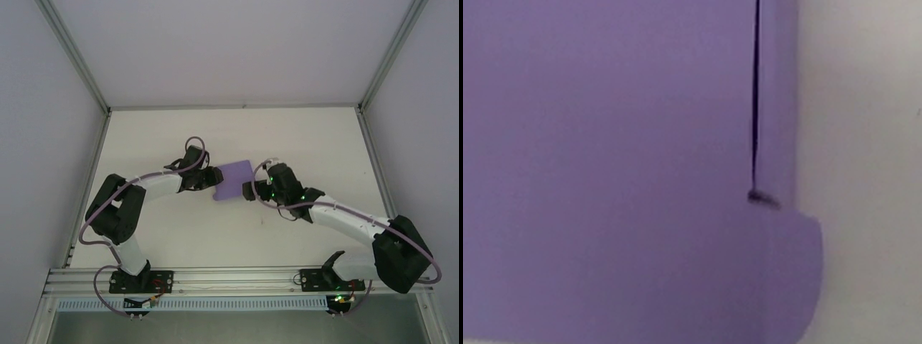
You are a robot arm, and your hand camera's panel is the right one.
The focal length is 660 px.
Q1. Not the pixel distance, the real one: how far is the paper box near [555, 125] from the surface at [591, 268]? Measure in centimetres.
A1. 4.1 cm.

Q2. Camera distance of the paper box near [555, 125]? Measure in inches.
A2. 7.2 in.

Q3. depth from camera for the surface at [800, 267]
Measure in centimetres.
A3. 18.0 cm.

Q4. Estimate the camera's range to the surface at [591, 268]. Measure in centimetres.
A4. 17.1 cm.

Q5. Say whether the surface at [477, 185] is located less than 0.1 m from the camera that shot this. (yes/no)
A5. No.

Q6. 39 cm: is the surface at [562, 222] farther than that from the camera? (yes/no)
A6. No.

